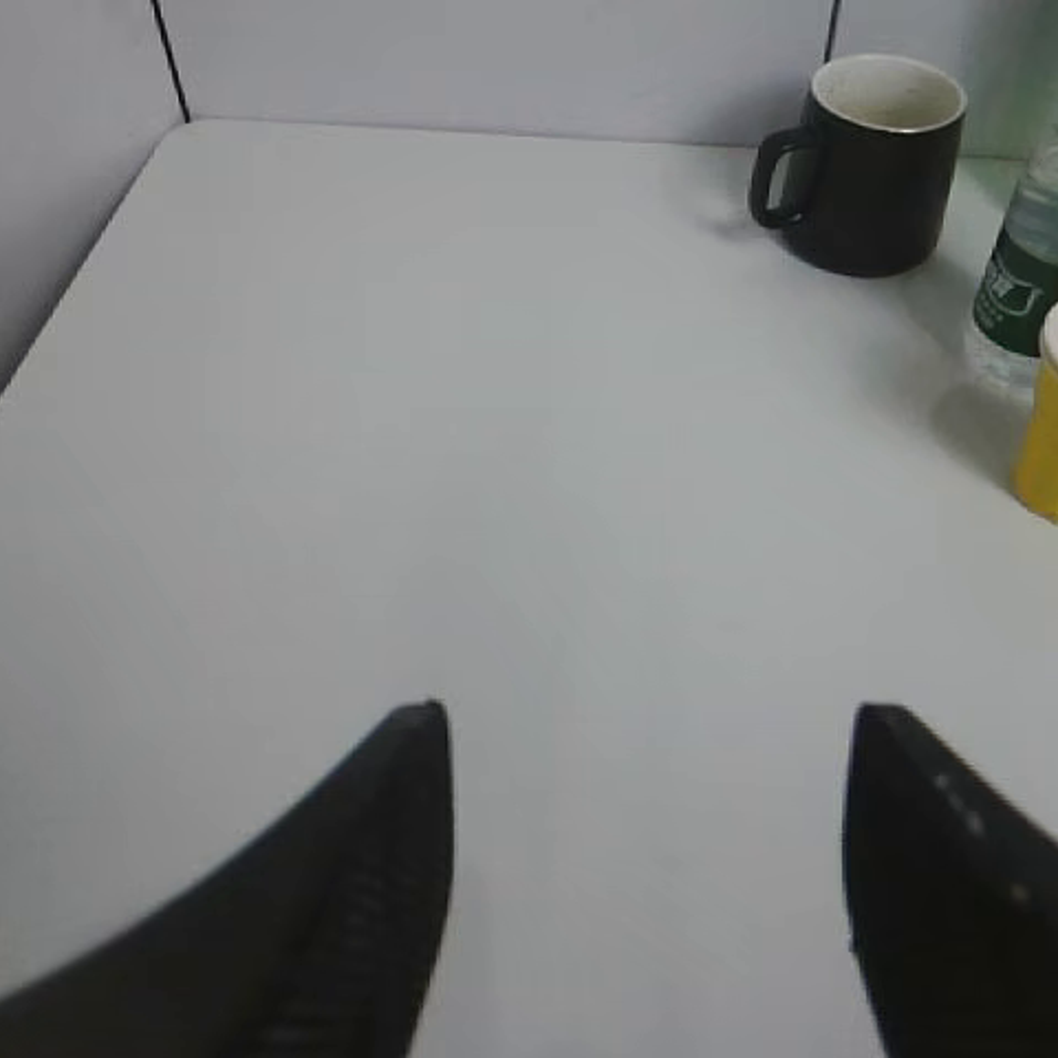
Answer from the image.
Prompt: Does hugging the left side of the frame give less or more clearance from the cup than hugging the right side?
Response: more

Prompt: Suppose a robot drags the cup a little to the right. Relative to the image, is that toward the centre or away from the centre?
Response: away from the centre

